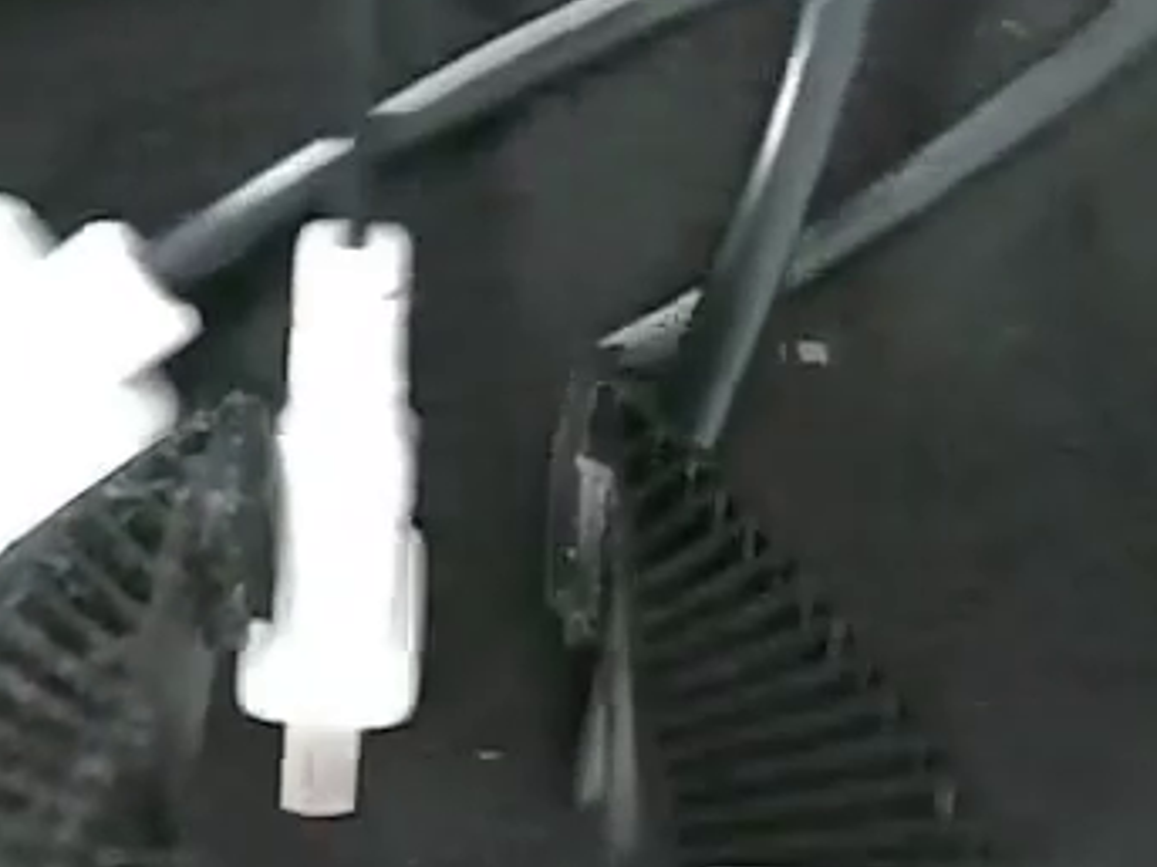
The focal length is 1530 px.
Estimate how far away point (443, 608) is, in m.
0.139
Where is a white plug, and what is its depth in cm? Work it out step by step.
Location: (328, 669)
Opposite edges: (320, 815), (358, 247)
Apparent size = √((358 − 320)² + (815 − 247)²) = 569 px
Actual size ≈ 4.5 cm
Depth = focal length × actual size / apparent size = 1530 × 4.5 / 569 = 12.1 cm
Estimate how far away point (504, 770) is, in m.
0.144
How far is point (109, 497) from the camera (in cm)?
11.1
